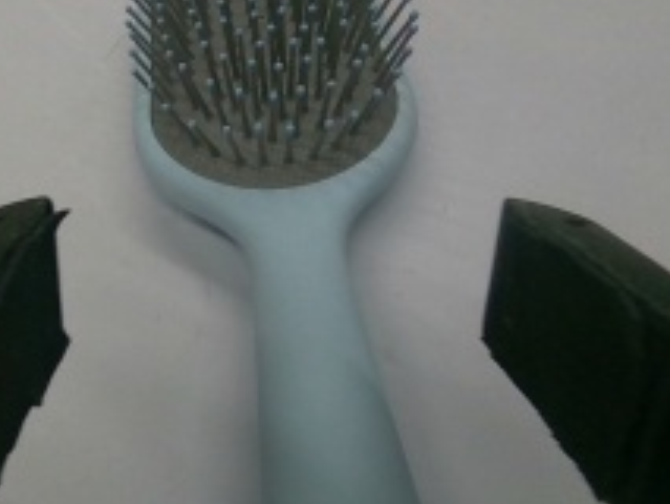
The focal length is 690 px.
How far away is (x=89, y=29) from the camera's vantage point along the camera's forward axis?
215mm

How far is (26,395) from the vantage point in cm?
8.1

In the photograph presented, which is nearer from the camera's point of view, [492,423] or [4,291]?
[4,291]

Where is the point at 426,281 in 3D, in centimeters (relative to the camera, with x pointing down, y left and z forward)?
(0.7, -2.0, 16.3)

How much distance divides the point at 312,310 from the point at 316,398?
0.019m

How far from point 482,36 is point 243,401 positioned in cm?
13.5

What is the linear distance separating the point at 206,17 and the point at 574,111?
0.335 feet

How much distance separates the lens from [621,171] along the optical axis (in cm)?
18.4

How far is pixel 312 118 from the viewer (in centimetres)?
15.8

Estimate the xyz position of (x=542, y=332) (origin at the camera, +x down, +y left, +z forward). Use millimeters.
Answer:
(10, -26, 94)

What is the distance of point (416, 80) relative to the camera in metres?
0.203

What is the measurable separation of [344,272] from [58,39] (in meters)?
0.135

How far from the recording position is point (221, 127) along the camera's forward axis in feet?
0.515

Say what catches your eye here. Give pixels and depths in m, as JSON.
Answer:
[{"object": "handle", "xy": [331, 417], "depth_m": 0.124}]

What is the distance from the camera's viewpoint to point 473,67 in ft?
0.678

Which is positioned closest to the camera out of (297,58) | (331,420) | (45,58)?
(331,420)

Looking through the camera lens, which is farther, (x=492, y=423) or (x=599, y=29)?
(x=599, y=29)

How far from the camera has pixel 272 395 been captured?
0.129 m
